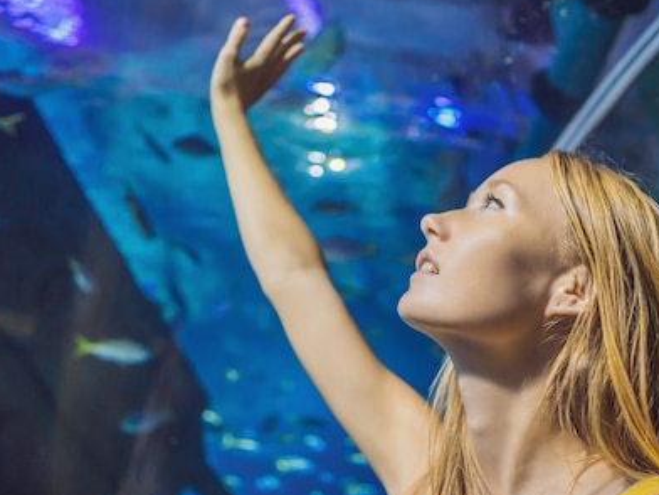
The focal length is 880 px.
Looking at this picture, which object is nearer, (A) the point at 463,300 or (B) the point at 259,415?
(A) the point at 463,300

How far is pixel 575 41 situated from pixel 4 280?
3189mm

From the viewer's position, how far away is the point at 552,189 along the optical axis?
1729mm

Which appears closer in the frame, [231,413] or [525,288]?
[525,288]

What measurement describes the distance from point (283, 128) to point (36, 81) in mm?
1382

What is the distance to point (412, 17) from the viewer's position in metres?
4.69

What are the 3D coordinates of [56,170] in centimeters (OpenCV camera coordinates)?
(-154, -43, 505)

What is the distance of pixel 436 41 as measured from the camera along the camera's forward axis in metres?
4.71

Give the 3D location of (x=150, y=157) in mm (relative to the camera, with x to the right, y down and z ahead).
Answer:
(-1107, -558, 5513)

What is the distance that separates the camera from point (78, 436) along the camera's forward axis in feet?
15.2

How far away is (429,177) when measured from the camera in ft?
17.7

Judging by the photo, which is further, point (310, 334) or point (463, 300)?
point (310, 334)

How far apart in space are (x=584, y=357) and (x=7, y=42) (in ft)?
12.7

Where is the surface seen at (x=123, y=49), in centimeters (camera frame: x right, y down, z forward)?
(-112, -108, 485)

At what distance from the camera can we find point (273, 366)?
6181 millimetres

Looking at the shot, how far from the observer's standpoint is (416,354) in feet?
20.2

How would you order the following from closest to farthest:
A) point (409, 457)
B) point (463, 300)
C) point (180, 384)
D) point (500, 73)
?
point (463, 300)
point (409, 457)
point (500, 73)
point (180, 384)

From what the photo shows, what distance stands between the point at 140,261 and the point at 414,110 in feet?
6.49

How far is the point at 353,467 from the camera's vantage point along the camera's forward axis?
21.3 ft

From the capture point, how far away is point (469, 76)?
187 inches

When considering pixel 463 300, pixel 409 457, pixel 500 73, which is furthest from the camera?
pixel 500 73

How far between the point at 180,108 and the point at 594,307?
13.0 ft

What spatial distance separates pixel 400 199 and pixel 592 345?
157 inches
